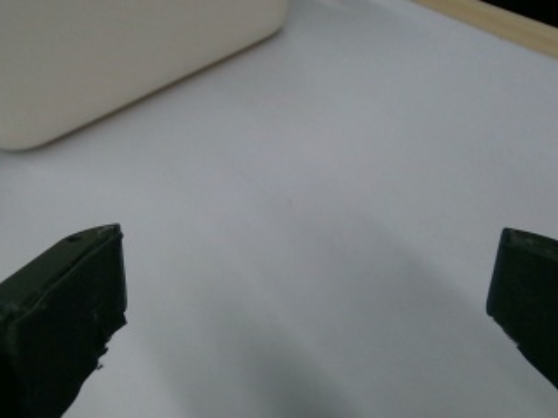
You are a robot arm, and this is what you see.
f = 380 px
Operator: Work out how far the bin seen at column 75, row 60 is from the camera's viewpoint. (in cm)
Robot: Estimated at 20.5 cm.
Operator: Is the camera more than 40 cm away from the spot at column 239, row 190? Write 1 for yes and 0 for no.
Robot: 0
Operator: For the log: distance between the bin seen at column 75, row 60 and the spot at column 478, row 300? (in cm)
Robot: Best guess: 23.9 cm.
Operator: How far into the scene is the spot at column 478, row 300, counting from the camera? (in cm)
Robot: The camera is 17.4 cm from the spot at column 478, row 300.
